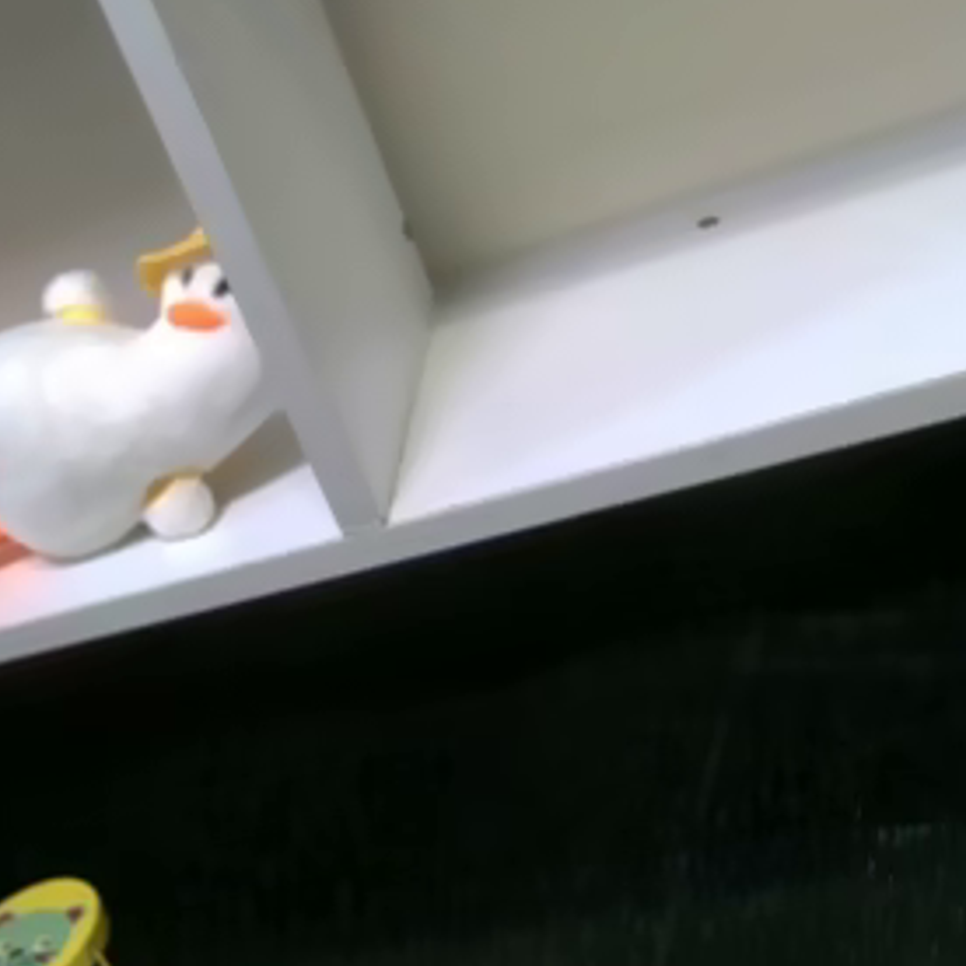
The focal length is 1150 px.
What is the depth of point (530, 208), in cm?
47.1
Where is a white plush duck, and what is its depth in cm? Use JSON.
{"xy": [99, 407], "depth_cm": 34.2}
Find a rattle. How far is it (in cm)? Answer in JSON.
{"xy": [29, 950], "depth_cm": 34.1}
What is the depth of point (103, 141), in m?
0.431
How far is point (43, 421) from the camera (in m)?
0.345
